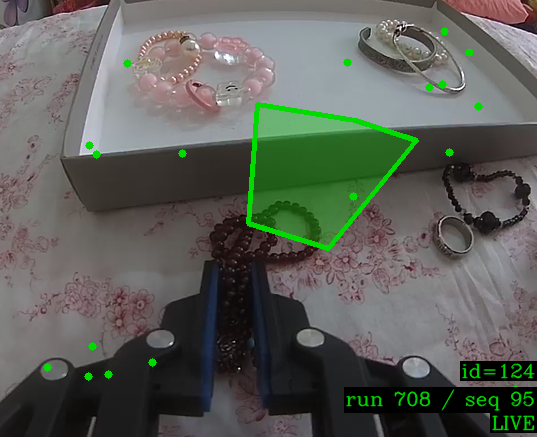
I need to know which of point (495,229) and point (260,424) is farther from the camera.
Point (495,229), I'd say.
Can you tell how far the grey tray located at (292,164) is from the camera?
Roughly 14.2 centimetres.
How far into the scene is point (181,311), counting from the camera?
I'd say 8.9 centimetres.
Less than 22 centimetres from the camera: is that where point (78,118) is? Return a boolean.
true
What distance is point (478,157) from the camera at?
Its depth is about 17.2 centimetres.
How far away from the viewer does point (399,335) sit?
12.3 centimetres or so.
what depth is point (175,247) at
I'd estimate 13.6 centimetres.
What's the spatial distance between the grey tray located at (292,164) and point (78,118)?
Roughly 9.8 centimetres in a straight line.
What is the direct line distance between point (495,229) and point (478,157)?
About 4.4 centimetres apart.
